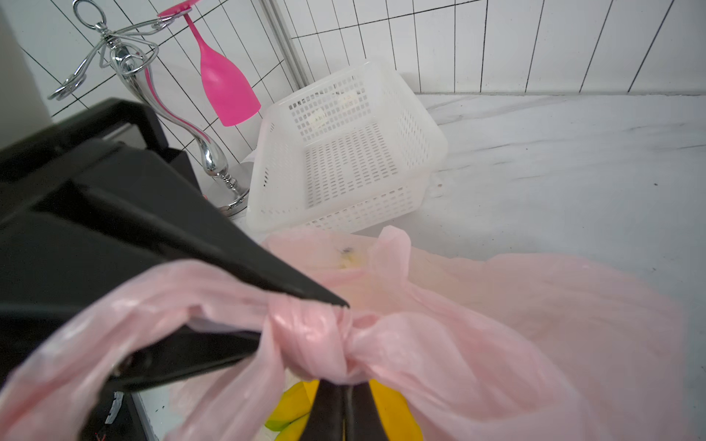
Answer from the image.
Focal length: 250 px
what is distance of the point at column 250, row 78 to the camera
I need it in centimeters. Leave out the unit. 68.2
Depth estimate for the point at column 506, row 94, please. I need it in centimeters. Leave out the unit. 47.3
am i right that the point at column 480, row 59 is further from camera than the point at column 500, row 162 Yep.
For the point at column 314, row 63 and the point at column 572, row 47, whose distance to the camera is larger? point at column 314, row 63
